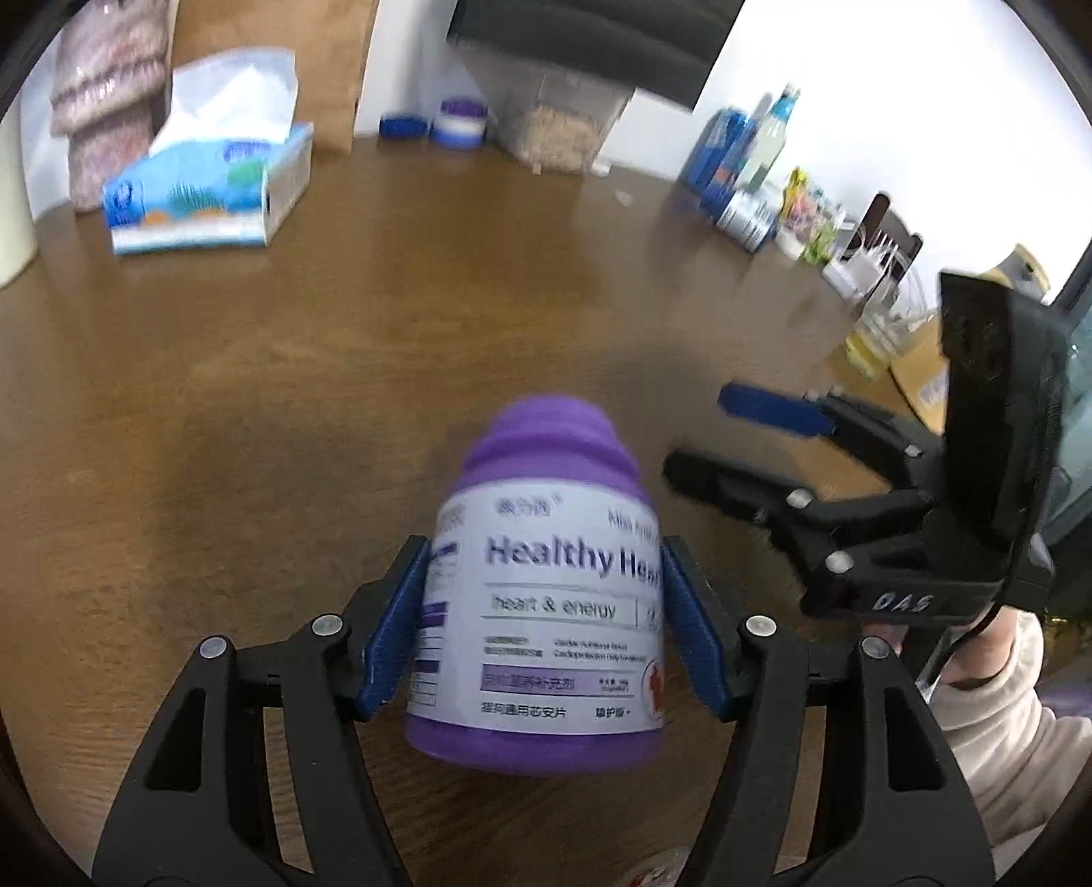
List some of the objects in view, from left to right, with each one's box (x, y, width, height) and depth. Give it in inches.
blue lid: [379, 115, 50, 24]; 13.4 in
clear plastic container: [458, 41, 175, 132]; 13.4 in
blue can: [684, 108, 68, 86]; 18.6 in
blue can: [700, 118, 58, 102]; 16.9 in
clear glass bottle: [736, 84, 64, 109]; 18.8 in
clear plastic container: [844, 275, 92, 102]; 13.2 in

